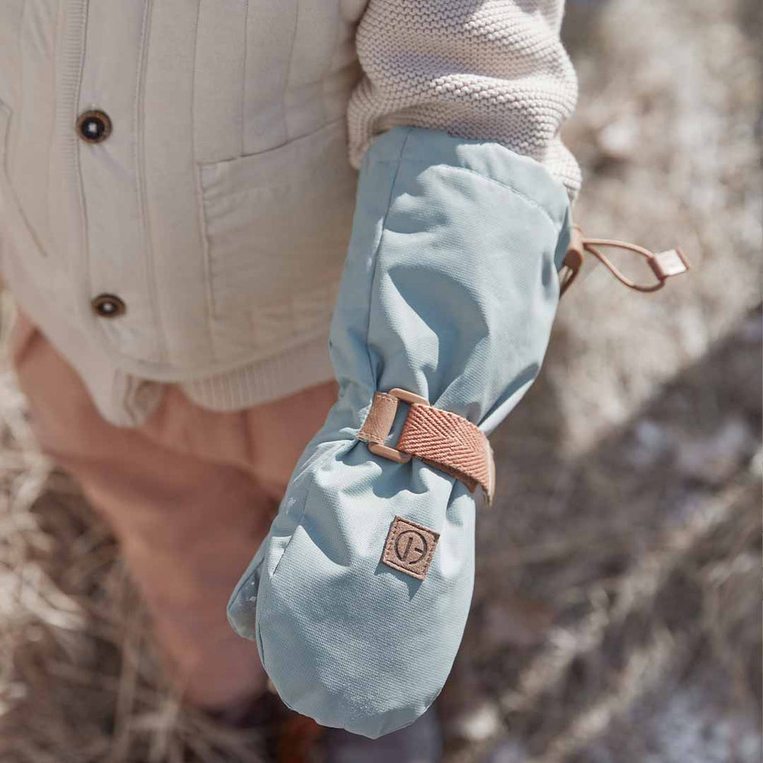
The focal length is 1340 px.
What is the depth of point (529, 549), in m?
0.907
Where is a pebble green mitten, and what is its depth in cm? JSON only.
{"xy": [434, 346], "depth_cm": 49.4}
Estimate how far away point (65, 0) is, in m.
0.509
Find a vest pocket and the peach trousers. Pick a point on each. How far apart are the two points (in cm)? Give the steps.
Vest pocket: at (276, 241), depth ≈ 57.7 cm
Peach trousers: at (178, 501), depth ≈ 73.4 cm
Difference across the image ≈ 14.3 cm
Depth difference = 73.4 − 57.7 = 15.7 cm
Total distance = √(difference across the image² + depth difference²) = √(14.3² + 15.7²) = 21.2 cm
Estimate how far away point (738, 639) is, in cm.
86.3
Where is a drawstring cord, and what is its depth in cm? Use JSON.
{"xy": [652, 259], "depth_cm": 54.5}
